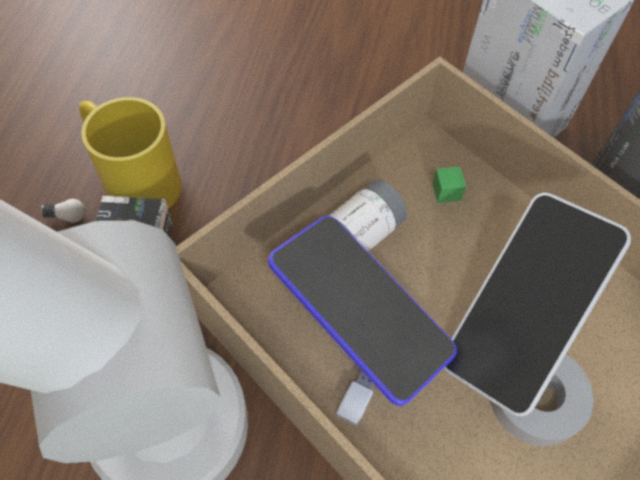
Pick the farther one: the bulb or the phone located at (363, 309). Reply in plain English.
The bulb, it's more distant.

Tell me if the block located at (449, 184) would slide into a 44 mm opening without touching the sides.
yes

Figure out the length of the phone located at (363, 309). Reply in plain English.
Around 145 mm long.

